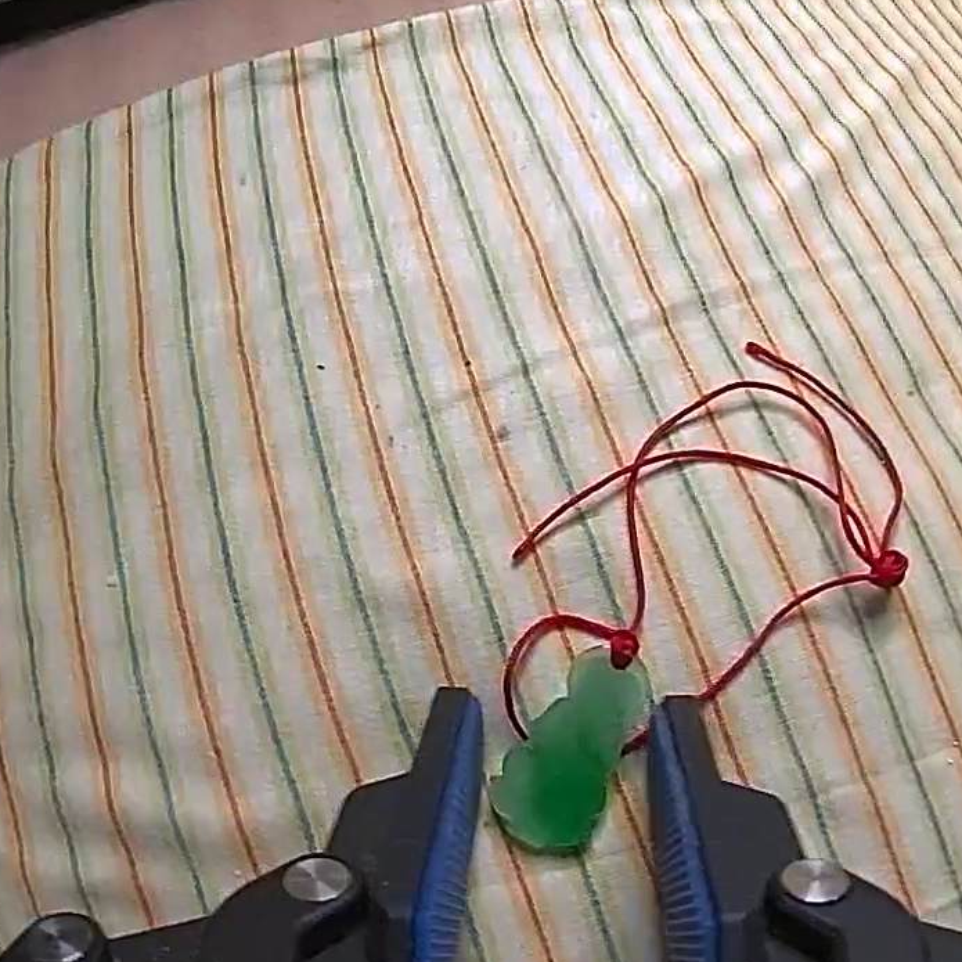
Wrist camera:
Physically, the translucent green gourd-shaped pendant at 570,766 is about 3 centimetres in length.
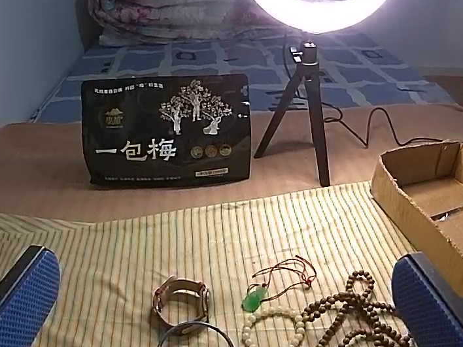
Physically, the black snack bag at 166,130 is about 24 centimetres in length.
